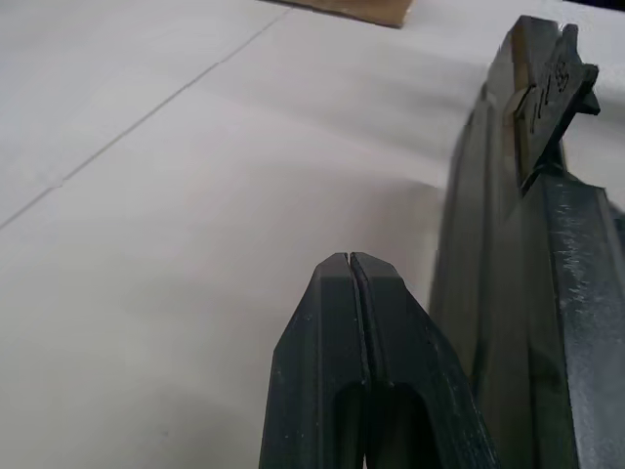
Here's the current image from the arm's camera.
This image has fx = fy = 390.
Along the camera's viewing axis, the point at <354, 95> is 10.9 in out.
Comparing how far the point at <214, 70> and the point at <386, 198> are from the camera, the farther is the point at <214, 70>.
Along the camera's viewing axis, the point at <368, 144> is 9.4 in out.
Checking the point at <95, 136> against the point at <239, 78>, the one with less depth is the point at <95, 136>.
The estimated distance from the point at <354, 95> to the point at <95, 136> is 6.7 in.
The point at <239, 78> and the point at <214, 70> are 0.9 in apart.
